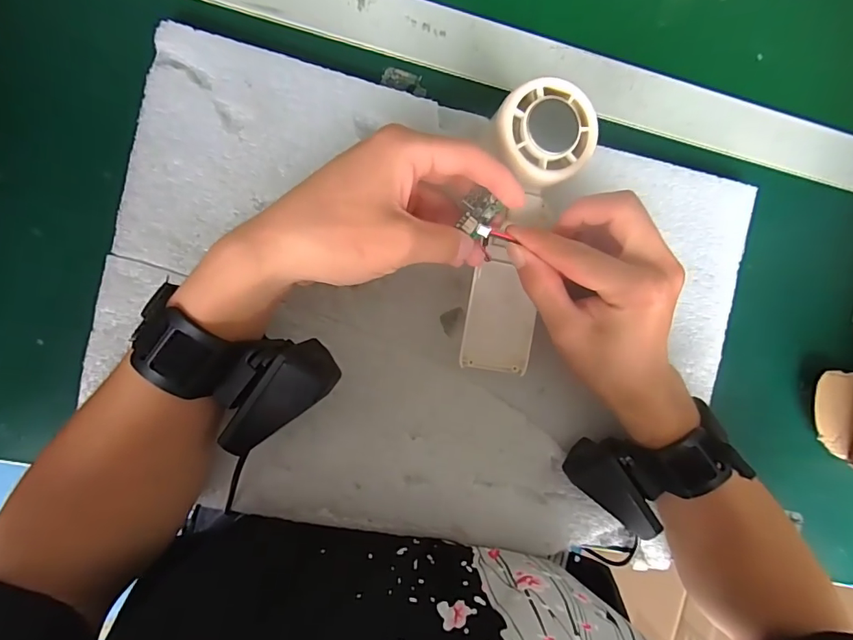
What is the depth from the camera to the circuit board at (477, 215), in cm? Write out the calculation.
Edges: (492, 193), (466, 233)
True span across the view ≈ 2.6 cm
Apparent span = √((492 - 466)² + (233 - 193)²) = 48 px
Focal length ≈ 460 px
Depth = focal length × true span / apparent span = 460 × 2.6 / 48 = 24.9 cm
